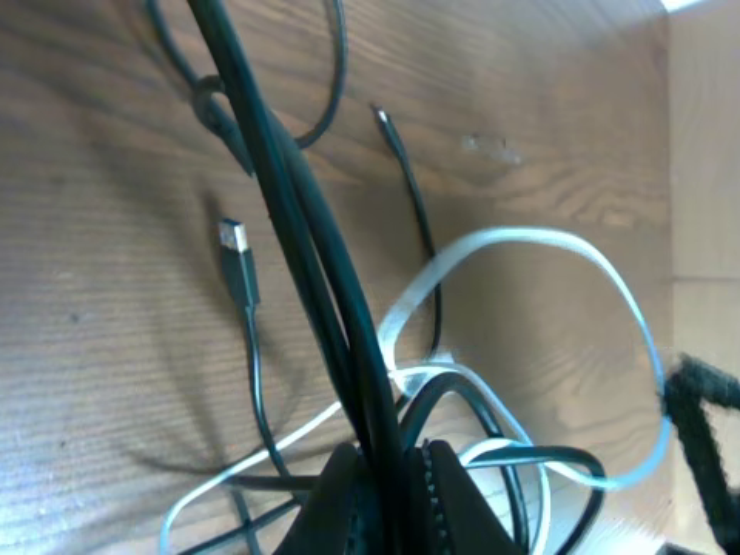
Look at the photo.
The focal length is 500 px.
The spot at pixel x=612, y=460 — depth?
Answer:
57.9 centimetres
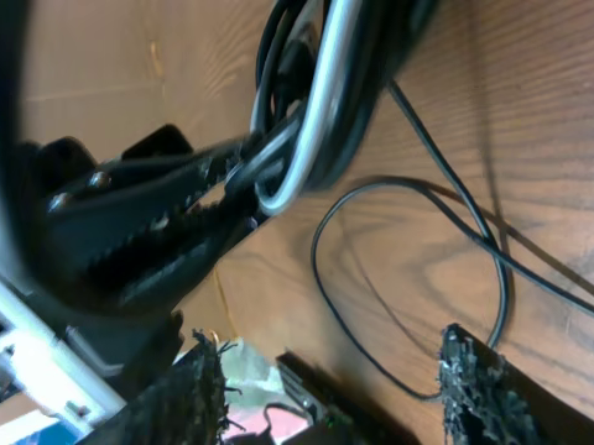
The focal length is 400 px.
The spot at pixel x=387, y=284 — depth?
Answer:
31.2 centimetres
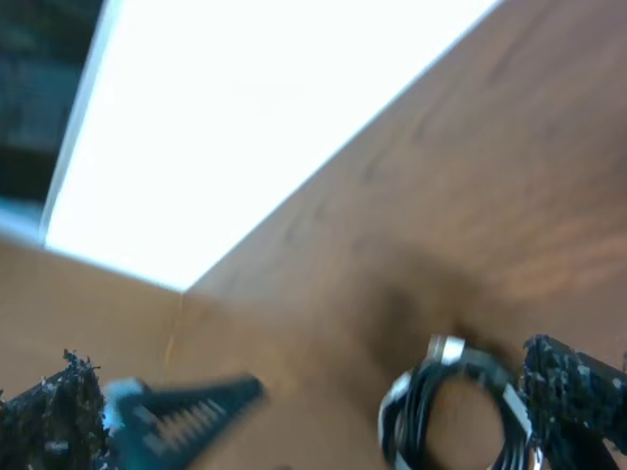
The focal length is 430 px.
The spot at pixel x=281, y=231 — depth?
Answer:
73.8 centimetres
